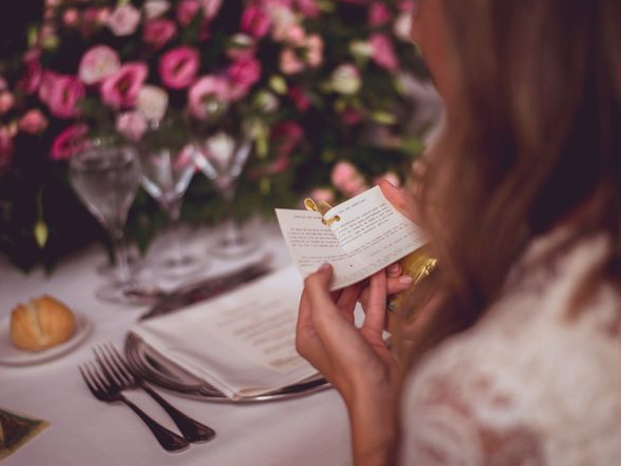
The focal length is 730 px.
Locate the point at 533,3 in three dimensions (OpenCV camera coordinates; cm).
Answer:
(19, -19, 62)

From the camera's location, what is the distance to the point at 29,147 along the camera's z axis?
1556 mm

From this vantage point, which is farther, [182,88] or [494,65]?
[182,88]

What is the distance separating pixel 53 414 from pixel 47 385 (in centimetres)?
9

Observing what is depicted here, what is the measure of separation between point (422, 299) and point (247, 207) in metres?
0.74

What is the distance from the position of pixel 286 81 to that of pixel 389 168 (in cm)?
34

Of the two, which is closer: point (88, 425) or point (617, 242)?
point (617, 242)

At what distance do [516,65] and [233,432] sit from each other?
2.10 ft

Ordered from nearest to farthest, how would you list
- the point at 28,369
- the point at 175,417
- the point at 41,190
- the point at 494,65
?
the point at 494,65 → the point at 175,417 → the point at 28,369 → the point at 41,190

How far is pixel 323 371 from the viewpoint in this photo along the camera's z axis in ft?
3.18

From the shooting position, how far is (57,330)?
1266 mm

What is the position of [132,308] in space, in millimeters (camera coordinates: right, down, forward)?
(-347, 147, 1426)

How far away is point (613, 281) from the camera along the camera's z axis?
656 mm

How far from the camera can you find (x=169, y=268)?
1.60 meters

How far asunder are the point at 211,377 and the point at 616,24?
0.76 meters

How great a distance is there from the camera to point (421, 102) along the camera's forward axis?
2.39m

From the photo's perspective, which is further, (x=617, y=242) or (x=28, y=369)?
(x=28, y=369)

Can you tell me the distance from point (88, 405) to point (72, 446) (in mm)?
95

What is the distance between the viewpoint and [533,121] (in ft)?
2.12

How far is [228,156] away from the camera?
159 centimetres

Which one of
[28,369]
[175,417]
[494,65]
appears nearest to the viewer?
[494,65]

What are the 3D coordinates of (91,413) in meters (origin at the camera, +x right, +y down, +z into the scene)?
(-0.33, 0.27, 1.10)

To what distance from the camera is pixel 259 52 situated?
174 cm
